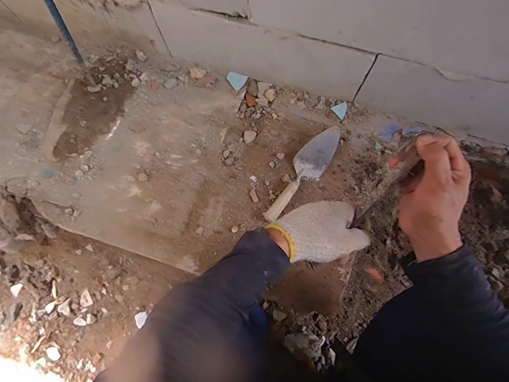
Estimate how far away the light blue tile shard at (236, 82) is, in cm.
85.8
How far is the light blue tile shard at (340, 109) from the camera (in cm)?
81.1
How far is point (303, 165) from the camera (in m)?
0.711
